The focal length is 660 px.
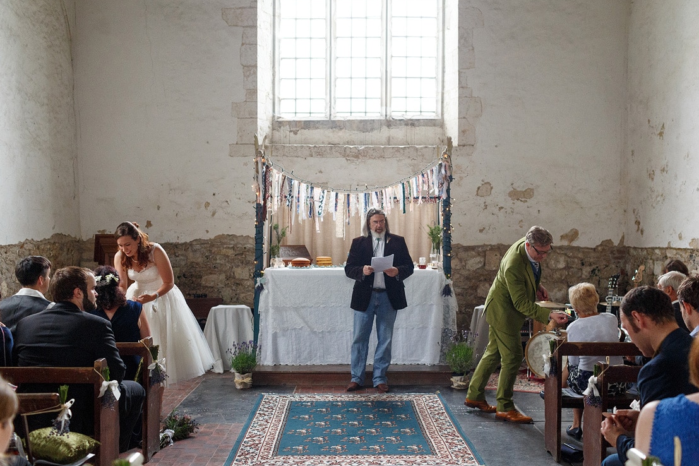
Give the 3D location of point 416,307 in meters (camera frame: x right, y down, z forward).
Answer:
(0.74, 0.82, 7.29)

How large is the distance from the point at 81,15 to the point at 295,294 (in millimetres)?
4852

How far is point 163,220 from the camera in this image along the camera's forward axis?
875cm

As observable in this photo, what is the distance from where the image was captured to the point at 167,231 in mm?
8762

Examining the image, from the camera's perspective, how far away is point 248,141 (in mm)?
8754

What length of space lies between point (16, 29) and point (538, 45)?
6326mm

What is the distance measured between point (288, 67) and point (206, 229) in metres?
2.72

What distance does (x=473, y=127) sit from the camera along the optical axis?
8.76 meters

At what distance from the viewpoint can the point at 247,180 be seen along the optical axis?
8747mm

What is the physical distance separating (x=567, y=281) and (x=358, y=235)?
2.89m

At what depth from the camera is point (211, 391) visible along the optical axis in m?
6.54

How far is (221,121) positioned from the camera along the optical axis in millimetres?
8753

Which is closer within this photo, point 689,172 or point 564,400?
point 564,400

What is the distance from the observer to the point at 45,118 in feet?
25.8

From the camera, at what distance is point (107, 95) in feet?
28.6

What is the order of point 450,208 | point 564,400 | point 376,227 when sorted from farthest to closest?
point 450,208 > point 376,227 > point 564,400

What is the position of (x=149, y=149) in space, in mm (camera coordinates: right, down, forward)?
(-2630, -1094, 8736)

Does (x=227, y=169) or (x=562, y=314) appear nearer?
(x=562, y=314)

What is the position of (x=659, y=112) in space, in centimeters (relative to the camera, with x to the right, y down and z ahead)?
(369, -144, 790)

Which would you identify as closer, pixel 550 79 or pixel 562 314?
pixel 562 314

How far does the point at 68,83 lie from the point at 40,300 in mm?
5409

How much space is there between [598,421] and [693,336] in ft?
2.64

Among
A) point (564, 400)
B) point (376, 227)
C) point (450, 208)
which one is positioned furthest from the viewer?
point (450, 208)
